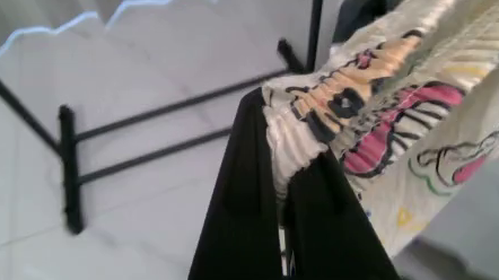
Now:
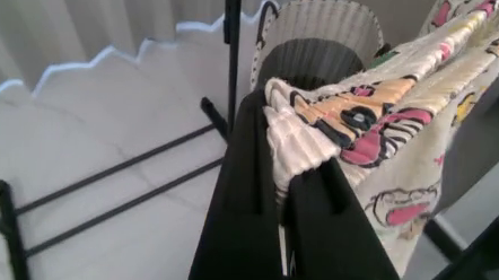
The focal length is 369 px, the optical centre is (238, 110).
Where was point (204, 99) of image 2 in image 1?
[282, 42]
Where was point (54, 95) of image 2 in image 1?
[127, 29]
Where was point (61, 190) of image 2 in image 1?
[121, 122]
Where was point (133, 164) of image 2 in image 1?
[197, 103]
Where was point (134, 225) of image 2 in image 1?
[191, 166]
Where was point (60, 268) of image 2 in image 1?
[111, 199]
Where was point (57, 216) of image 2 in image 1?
[114, 147]
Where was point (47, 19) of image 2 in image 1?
out of view
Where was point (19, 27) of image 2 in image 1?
out of view
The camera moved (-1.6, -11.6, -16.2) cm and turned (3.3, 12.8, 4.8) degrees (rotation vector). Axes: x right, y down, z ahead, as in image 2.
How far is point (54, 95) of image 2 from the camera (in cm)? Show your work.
Same point in image 1: (127, 29)
Lens distortion: small
Corrected for the turn = (127, 29) rotated by (-3.3, -12.8, -4.8) degrees = (24, 58)
Parallax in y = 58 - 95 = -37 px
Pixels from centre = 58 - 110 = -52 px
Depth = (focal length × move down - pixels from centre × move ahead) / parallax = (369 × (-11.6) - (-52) × (-16.2)) / (-37) = (-4280.4 - 842.4) / (-37) = -5122.8 / (-37) = 138.5 cm
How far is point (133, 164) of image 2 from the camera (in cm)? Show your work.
Same point in image 1: (197, 103)
Lens distortion: small
Corrected for the turn = (197, 103) rotated by (-3.3, -12.8, -4.8) degrees = (110, 132)
Parallax in y = 132 - 164 = -32 px
Pixels from centre = 132 - 110 = 22 px
Depth = (focal length × move down - pixels from centre × move ahead) / parallax = (369 × (-11.6) - 22 × (-16.2)) / (-32) = (-4280.4 - (-356.4)) / (-32) = -3924 / (-32) = 122.6 cm
